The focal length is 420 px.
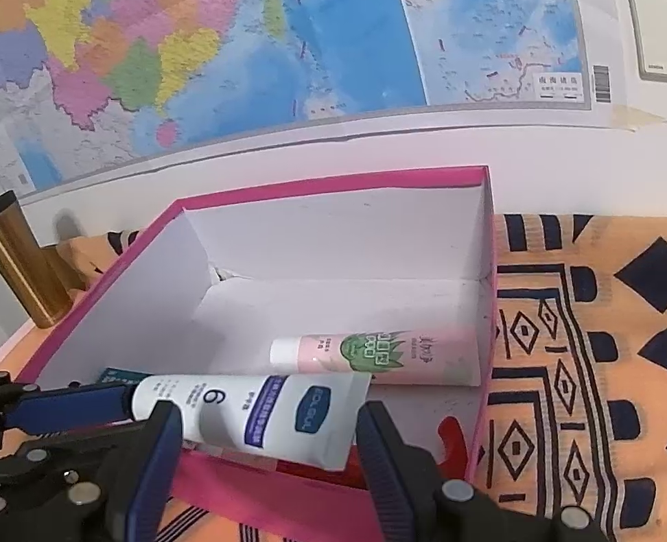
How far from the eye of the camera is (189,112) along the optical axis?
39.0 centimetres

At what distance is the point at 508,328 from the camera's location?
0.996 feet

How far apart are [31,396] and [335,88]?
30.7cm

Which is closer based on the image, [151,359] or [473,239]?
[473,239]

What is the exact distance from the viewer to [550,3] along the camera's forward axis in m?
0.224

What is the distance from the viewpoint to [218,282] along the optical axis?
43.7 cm

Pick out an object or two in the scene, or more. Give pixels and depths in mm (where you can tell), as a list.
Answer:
- teal-and-white medicine carton (112,376)
- pink tube (372,355): 278 mm
- white tube (242,410): 129 mm
- open pink box (326,186): 334 mm
- gold cylinder (22,266): 447 mm
- orange patterned cloth (626,424)

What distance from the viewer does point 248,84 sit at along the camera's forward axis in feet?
1.151

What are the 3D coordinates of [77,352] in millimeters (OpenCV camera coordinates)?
(-197, 61, 280)

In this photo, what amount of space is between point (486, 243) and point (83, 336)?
32.5 cm

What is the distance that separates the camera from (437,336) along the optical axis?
0.946 feet

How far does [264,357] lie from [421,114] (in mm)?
234

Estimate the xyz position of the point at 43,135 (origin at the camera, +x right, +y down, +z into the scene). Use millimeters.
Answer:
(-410, -210, 486)

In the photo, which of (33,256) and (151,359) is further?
(33,256)

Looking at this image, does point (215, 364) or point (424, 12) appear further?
point (215, 364)

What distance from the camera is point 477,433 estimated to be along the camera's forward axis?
0.133 m

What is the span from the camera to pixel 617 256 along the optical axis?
28.1 cm

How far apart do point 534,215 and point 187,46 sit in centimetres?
33.9
